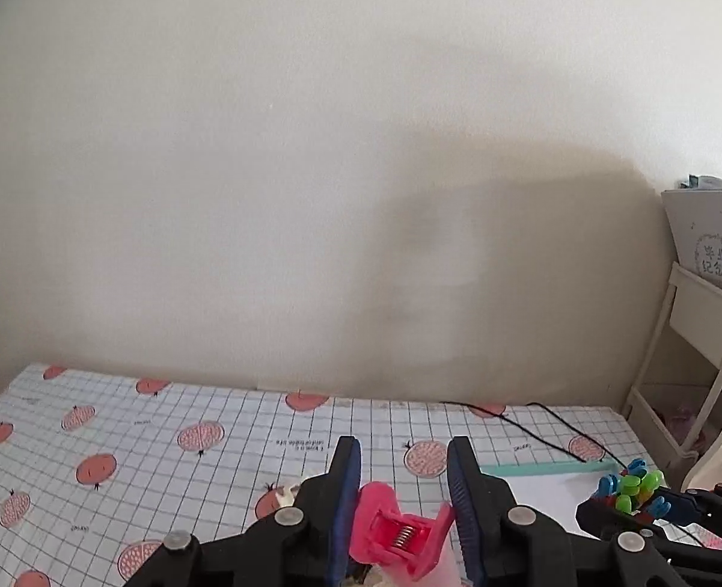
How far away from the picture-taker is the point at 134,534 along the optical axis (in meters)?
0.296

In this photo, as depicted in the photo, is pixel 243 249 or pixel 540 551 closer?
pixel 540 551

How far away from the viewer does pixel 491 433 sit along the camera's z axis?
49.2 centimetres

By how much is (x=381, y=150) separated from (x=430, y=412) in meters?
0.400

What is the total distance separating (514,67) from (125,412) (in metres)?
0.804

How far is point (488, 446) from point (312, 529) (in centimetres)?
46.8

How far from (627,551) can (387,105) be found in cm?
54.7

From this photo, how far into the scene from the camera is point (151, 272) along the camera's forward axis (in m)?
0.598

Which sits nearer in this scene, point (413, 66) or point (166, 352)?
point (413, 66)

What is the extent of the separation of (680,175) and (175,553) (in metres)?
0.774

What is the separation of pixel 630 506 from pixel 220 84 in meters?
0.674

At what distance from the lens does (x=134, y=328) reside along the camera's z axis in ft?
2.096

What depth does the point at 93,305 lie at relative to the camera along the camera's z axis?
2.059 feet

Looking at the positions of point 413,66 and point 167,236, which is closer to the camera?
point 413,66

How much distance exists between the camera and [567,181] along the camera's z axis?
0.494m

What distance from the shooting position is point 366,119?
49.6 centimetres

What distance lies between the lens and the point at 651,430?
493 millimetres

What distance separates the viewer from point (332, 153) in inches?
20.33

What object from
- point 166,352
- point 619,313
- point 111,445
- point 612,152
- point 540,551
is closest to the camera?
point 540,551

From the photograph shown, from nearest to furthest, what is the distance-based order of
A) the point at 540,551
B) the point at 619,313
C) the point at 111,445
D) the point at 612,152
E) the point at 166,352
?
the point at 540,551 < the point at 111,445 < the point at 612,152 < the point at 619,313 < the point at 166,352

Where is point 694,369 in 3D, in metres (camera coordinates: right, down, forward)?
(0.727, 0.133, 0.551)

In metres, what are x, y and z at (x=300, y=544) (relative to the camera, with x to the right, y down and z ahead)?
(-0.015, 0.054, 0.067)

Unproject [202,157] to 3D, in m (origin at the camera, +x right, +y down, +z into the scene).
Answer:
(-0.255, -0.225, 0.527)
